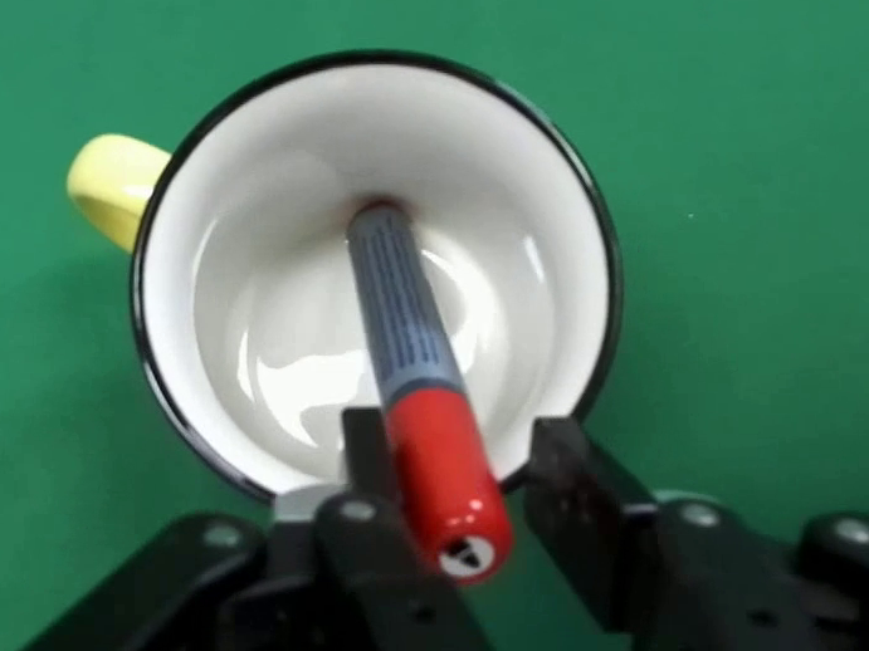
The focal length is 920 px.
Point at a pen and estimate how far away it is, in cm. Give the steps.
Location: (420, 368)
Opposite edges: (380, 406), (462, 381)
Span in the image = √((462 − 380)² + (406 − 381)²) = 86 px
True span ≈ 1.6 cm
Depth = focal length × true span / span in the image = 920 × 1.6 / 86 = 17.1 cm
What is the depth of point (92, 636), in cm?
10.0
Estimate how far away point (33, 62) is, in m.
0.28
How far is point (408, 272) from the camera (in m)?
0.20
